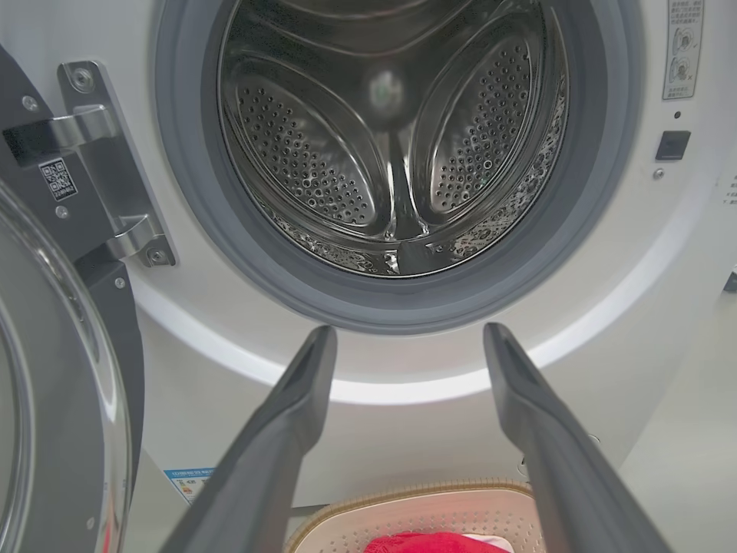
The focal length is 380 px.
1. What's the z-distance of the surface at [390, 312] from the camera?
I'd estimate 12.4 inches.
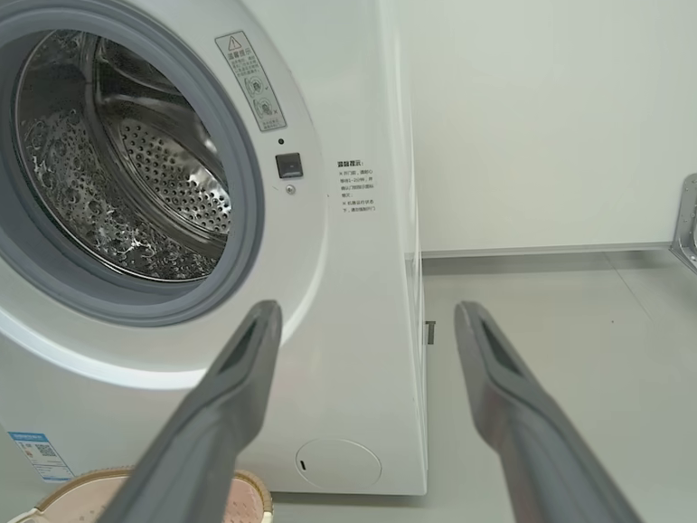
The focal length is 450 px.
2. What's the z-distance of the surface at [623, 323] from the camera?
I'd estimate 31.6 inches.
